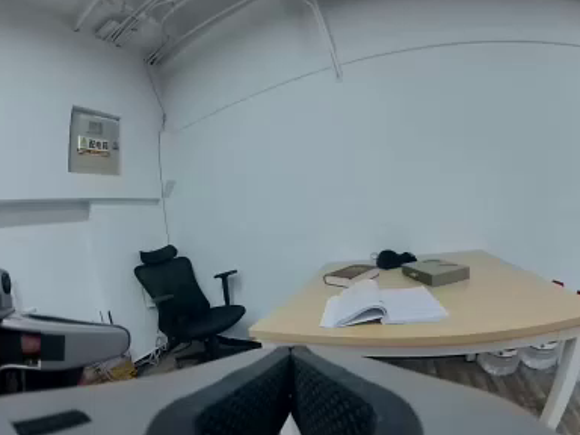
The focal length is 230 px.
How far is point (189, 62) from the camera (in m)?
1.85
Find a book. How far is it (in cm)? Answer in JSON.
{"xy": [360, 304], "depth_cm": 61.4}
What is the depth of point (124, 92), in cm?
163.7
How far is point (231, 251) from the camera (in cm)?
182.4
